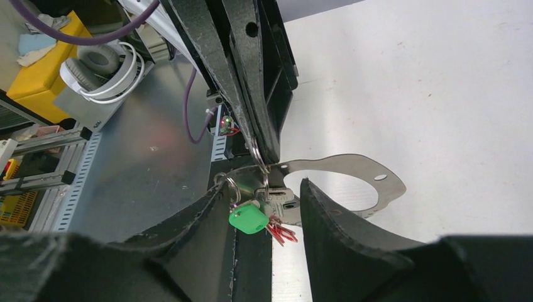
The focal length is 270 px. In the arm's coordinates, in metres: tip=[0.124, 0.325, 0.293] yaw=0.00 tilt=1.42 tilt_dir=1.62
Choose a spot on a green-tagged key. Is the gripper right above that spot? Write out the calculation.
Green-tagged key: pixel (249, 219)
Going straight down, the gripper lands at: (284, 207)
Error right in the picture ≈ -0.025 m
Error up in the picture ≈ -0.006 m
Picture right, in the arm's axes = (cos(yaw), sin(yaw)) = (cos(0.00), sin(0.00)) = (1.000, 0.000)
Picture up, in the arm's axes = (-sin(yaw), cos(yaw)) = (0.000, 1.000)
Move = error right × picture right + error up × picture up = -0.025 × (1.000, 0.000) + (-0.006) × (0.000, 1.000) = (-0.025, -0.006) m
New position = tip + move = (0.124, 0.325) + (-0.025, -0.006) = (0.099, 0.319) m
Length of the move = √((-0.025)² + (-0.006)²) = 0.026 m
Lined up (within 0.02 m)? 0.026 ≥ 0.02, so no
